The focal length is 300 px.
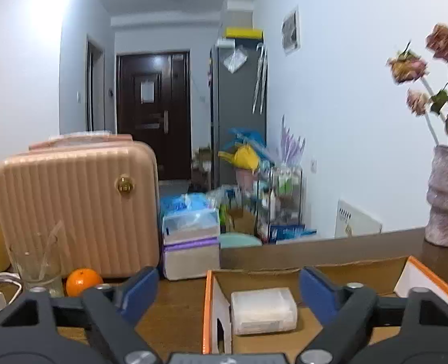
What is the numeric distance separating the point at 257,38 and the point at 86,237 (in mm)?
3121

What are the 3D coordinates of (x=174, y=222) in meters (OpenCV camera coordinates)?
(-0.086, 0.069, 0.511)

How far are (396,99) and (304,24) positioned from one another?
1175 millimetres

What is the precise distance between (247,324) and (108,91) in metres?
4.487

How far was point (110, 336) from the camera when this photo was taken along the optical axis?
66mm

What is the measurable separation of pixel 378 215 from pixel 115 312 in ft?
4.568

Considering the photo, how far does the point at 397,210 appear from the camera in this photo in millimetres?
1112

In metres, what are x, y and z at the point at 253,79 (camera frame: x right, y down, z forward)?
(0.307, -1.077, 3.019)

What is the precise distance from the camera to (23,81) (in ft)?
7.332

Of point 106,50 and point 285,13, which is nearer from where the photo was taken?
point 285,13

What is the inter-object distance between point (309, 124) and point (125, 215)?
5.839ft

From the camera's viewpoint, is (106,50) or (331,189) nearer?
(331,189)

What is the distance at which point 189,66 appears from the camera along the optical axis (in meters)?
4.566

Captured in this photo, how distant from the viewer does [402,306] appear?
3.26 inches

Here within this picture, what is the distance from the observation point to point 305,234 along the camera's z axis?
1936mm

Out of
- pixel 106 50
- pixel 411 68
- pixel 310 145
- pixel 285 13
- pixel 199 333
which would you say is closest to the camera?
pixel 199 333

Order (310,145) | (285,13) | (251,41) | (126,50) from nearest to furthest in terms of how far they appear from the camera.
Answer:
(310,145) < (285,13) < (251,41) < (126,50)

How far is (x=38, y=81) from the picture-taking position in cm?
226.7

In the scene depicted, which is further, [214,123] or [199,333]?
[214,123]

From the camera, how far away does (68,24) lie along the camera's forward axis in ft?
7.780

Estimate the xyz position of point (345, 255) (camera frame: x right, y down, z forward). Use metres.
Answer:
(0.263, 0.158, 0.598)

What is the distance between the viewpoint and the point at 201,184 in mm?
4275

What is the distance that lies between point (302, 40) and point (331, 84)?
1.912 feet
